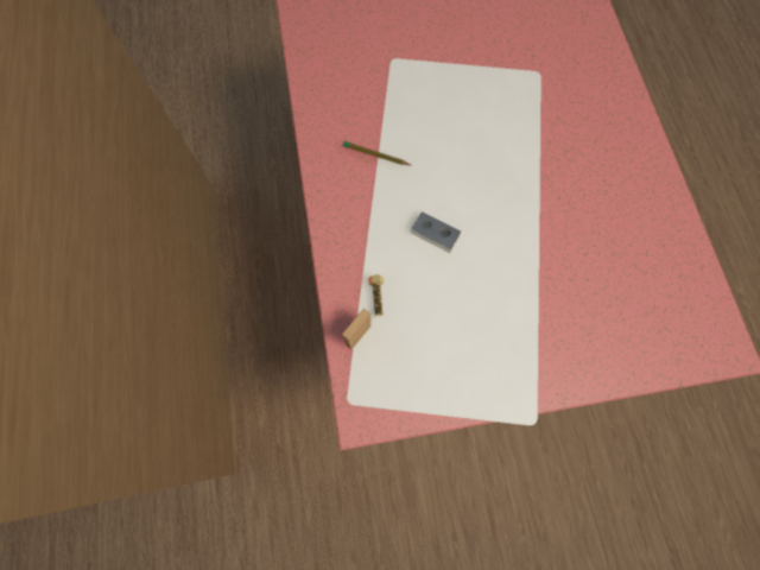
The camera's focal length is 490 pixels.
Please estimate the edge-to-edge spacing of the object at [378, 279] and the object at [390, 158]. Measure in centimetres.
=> 18 cm
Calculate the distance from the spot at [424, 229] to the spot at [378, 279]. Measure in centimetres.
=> 10 cm
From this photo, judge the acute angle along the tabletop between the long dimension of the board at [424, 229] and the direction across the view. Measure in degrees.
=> 29 degrees
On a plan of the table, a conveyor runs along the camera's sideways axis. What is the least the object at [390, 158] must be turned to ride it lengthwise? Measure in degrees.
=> 20 degrees
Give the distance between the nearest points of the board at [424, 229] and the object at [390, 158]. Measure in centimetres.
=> 8 cm
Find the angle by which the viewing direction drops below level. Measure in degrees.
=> 72 degrees
